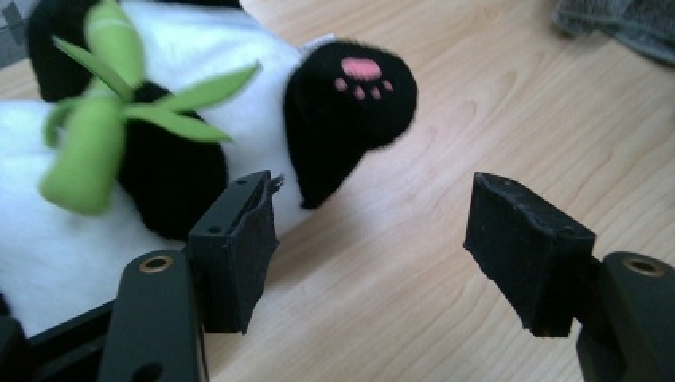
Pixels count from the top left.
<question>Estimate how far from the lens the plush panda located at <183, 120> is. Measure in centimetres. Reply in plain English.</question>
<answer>That's 11.2 cm.</answer>
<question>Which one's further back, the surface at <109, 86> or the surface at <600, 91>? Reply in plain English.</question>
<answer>the surface at <600, 91></answer>
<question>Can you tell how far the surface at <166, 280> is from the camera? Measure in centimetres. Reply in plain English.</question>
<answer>It's about 6.4 cm away.</answer>
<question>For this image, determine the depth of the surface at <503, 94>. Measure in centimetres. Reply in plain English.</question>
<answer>Around 27.1 cm.</answer>
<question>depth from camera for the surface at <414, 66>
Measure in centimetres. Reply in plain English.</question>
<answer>About 28.1 cm.</answer>
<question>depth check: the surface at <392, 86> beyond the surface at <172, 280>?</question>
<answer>yes</answer>
